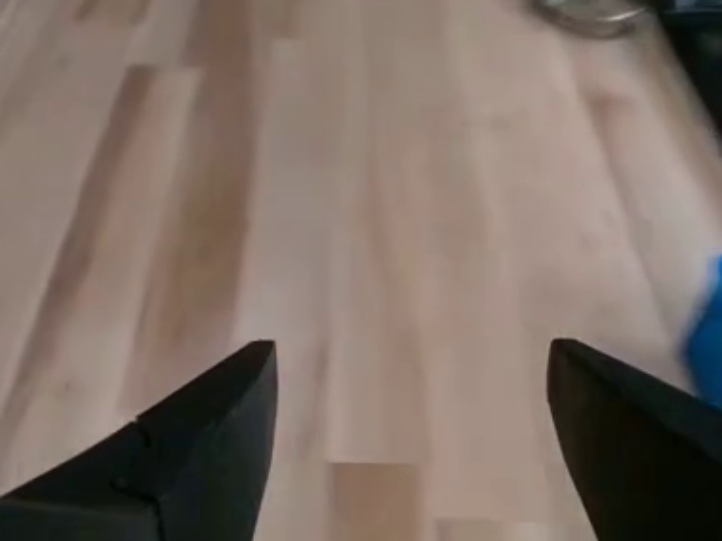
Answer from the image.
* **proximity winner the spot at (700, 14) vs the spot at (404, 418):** the spot at (404, 418)
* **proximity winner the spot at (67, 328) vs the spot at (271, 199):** the spot at (67, 328)
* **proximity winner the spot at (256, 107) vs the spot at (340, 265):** the spot at (340, 265)
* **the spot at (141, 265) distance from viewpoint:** 29.9 cm
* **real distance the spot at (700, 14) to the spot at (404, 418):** 42.8 cm
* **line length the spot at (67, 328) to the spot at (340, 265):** 13.0 cm
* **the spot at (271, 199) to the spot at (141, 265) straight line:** 7.8 cm
